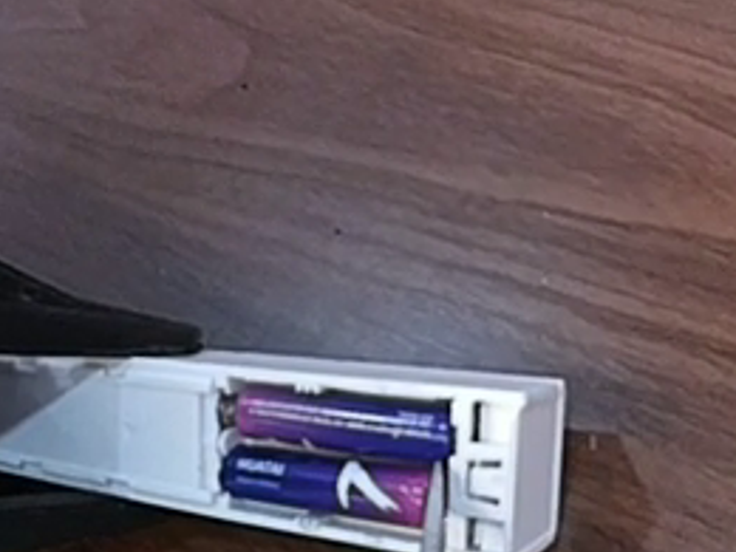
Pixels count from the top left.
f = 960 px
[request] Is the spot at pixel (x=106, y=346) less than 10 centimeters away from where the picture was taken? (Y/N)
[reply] N.
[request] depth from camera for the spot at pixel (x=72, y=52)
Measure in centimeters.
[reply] Somewhere near 31.4 centimeters.
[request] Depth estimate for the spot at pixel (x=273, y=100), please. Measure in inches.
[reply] 10.0 inches or so.
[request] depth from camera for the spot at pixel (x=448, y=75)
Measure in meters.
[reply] Close to 0.230 meters.
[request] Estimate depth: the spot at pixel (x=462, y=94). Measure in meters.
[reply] The camera is 0.225 meters from the spot at pixel (x=462, y=94).
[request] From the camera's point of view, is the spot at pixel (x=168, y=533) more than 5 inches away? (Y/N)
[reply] Y.
